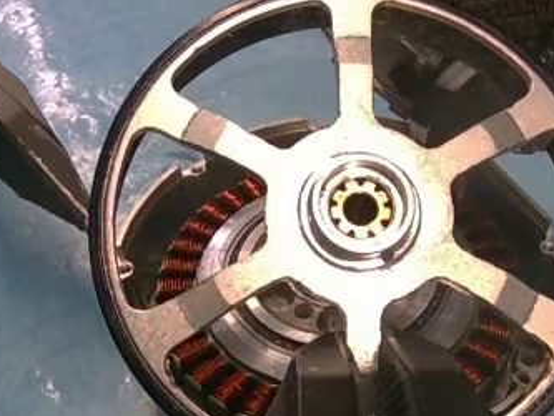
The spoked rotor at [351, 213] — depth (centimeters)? 9.9 centimeters.
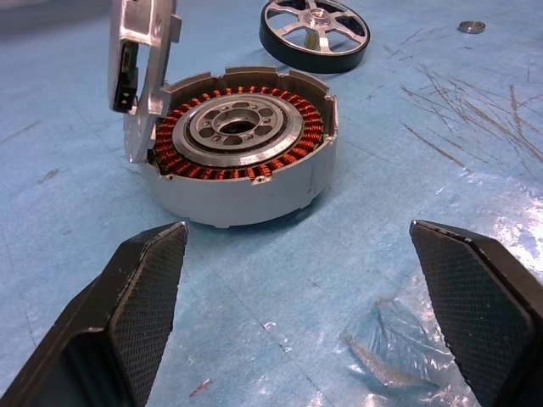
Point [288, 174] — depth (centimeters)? 12.8 centimeters.
